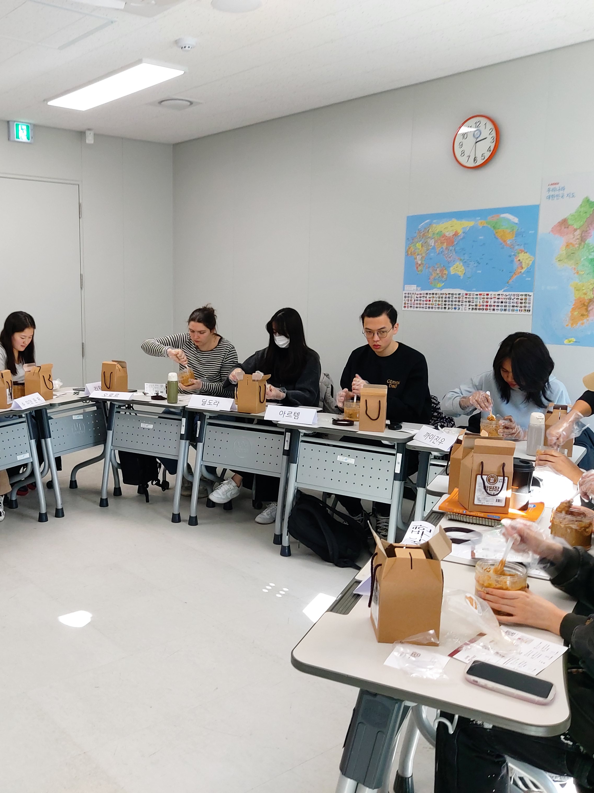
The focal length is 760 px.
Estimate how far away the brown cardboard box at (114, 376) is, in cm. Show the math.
Opposite edges: (114, 360), (114, 391)
Physical size ≈ 21.3 cm
Apparent size = 391 − 360 = 31 px
Distance = focal length × physical size ÷ apparent size = 760 × 21.3 ÷ 31 = 522.2 cm
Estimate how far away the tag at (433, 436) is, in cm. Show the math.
Opposite edges: (414, 434), (455, 440)
Physical size ≈ 19.6 cm
Apparent size = √((455 − 414)² + (440 − 434)²) = 41 px
Distance = focal length × physical size ÷ apparent size = 760 × 19.6 ÷ 41 = 363.3 cm
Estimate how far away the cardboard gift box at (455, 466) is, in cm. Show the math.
Opposite edges: (469, 434), (448, 493)
Physical size ≈ 22.1 cm
Apparent size = √((469 − 448)² + (493 − 434)²) = 63 px
Distance = focal length × physical size ÷ apparent size = 760 × 22.1 ÷ 63 = 266.6 cm
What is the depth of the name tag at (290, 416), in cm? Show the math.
Opposite edges: (264, 413), (317, 417)
Physical size ≈ 28.8 cm
Apparent size = √((317 − 264)² + (417 − 413)²) = 53 px
Distance = focal length × physical size ÷ apparent size = 760 × 28.8 ÷ 53 = 413.0 cm
